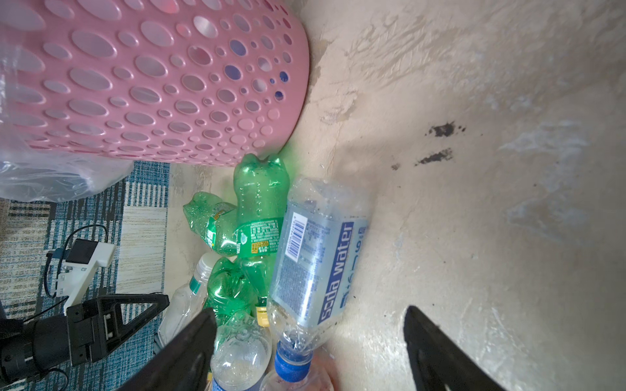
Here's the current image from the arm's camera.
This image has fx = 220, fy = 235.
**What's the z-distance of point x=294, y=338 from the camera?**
17 centimetres

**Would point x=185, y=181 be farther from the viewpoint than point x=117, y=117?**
Yes

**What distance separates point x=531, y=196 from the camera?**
12 centimetres

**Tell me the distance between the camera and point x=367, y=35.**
20 centimetres

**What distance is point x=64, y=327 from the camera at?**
26 centimetres

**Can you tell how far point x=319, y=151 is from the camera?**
24 centimetres

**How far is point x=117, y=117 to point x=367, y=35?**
22 centimetres

